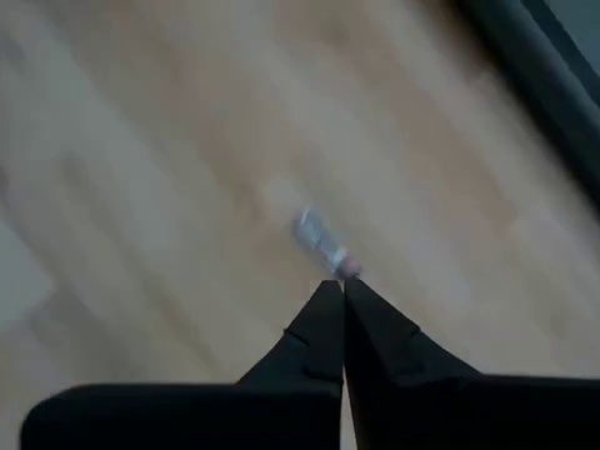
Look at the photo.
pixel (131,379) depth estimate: 0.185 metres.
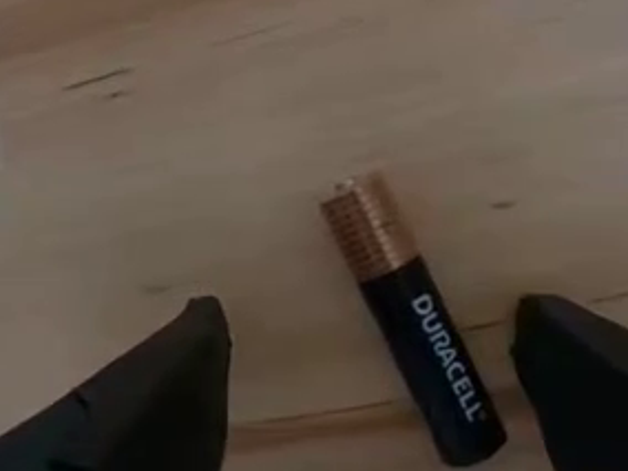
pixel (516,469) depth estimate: 0.108 metres.
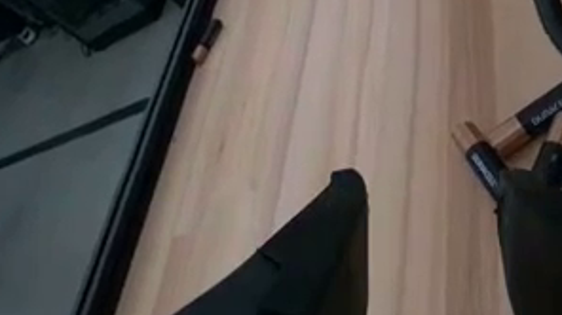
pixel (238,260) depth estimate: 0.382 metres.
